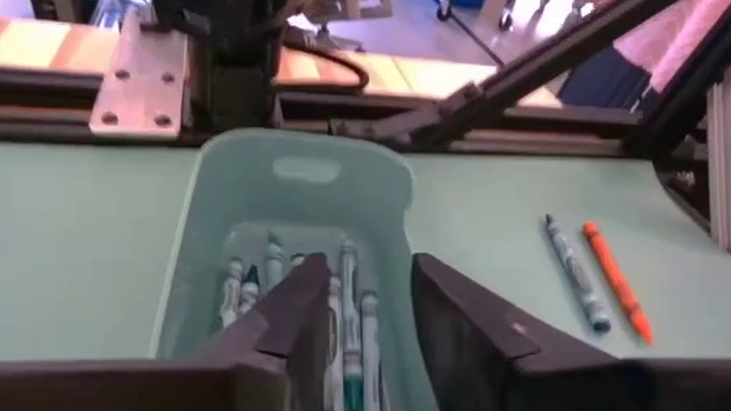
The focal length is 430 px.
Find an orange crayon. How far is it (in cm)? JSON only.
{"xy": [597, 242], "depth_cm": 27.7}
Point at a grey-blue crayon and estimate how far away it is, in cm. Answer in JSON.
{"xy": [592, 306], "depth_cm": 23.6}
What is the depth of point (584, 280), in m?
0.248
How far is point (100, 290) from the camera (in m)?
0.174
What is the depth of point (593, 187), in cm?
33.6
